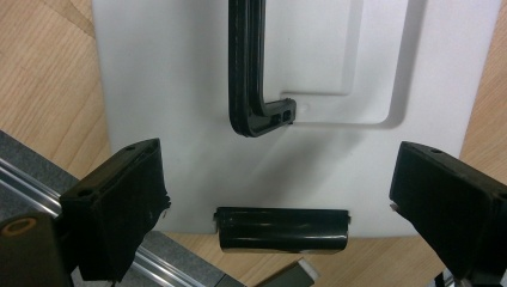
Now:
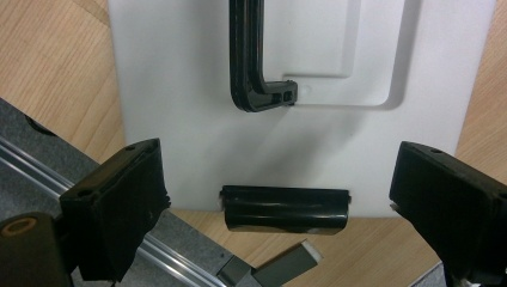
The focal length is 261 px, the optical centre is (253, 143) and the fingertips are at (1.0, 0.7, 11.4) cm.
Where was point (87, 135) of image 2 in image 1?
[70, 153]
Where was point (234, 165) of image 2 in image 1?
[229, 186]
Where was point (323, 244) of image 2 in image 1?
[320, 262]
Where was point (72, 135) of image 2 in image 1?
[53, 153]
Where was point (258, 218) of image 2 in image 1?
[255, 240]
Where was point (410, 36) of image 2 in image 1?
[411, 54]
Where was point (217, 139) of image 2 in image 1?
[211, 158]
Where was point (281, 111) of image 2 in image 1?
[280, 131]
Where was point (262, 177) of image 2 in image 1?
[258, 198]
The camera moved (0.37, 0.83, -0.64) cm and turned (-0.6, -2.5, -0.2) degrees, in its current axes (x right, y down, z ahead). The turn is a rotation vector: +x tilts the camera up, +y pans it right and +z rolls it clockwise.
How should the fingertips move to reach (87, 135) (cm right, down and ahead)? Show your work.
Match in image 1: (70, 153)
Lens distortion: small
Without the rotation = (70, 153) rotated by (0.6, 2.5, 0.2) degrees = (87, 149)
Disparity in y = 149 − 135 = 14 px
Pixels from centre = 149 − 143 = 6 px
Depth = (focal length × move down − pixels from centre × move ahead) ÷ disparity = (261 × 0.83 − 6 × (-0.64)) ÷ 14 = (216.63 − (-3.84)) ÷ 14 = 220.47 ÷ 14 = 15.7 cm
Right of the camera ≈ -10.1 cm
Down from the camera ≈ -0.5 cm
From the fingertips = (right, down, depth) − fingertips = (-10.1, -0.5, 15.7) − (1.0, 0.7, 11.4) = (-11.1, -1.2, 4.3) cm
If I closed now, would that point be between the fingertips? no
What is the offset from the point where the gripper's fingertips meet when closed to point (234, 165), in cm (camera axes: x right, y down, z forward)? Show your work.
Match in image 1: (229, 186)
Lens distortion: small
Without the rotation = (229, 186) rotated by (0.6, 2.5, 0.2) degrees = (240, 183)
Disparity in y = 183 − 165 = 18 px
Pixels from centre = 183 − 143 = 40 px
Depth = (focal length × move down − pixels from centre × move ahead) ÷ disparity = (261 × 0.83 − 40 × (-0.64)) ÷ 18 = (216.63 − (-25.6)) ÷ 18 = 242.23 ÷ 18 = 13.5 cm
Right of the camera = (x − centre x) × depth ÷ focal length = (234 − 253) × 13.5 ÷ 261 = -1.0 cm
Down from the camera = (y − centre y) × depth ÷ focal length = (165 − 143) × 13.5 ÷ 261 = 1.1 cm
From the fingertips = (right, down, depth) − fingertips = (-1.0, 1.1, 13.5) − (1.0, 0.7, 11.4) = (-2.0, 0.4, 2.1) cm
If I closed now, would that point be between the fingertips? no
